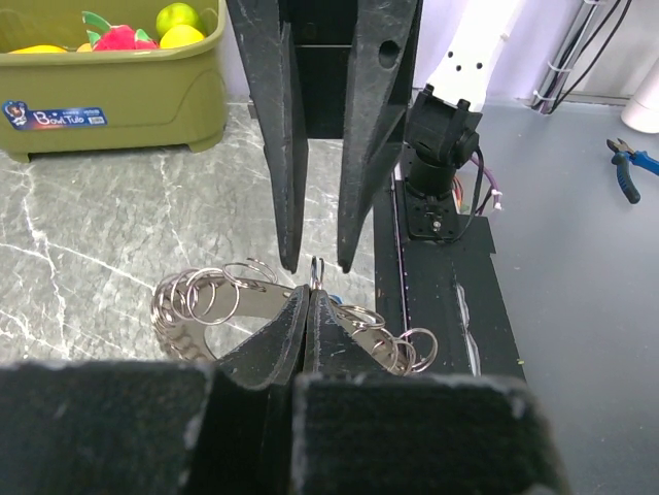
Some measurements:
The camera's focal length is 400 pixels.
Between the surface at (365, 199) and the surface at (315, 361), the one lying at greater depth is the surface at (365, 199).
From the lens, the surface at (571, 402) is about 40 cm away.
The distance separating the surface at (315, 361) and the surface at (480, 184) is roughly 53 cm.
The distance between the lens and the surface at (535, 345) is 44 cm.
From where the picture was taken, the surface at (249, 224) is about 54 cm away.
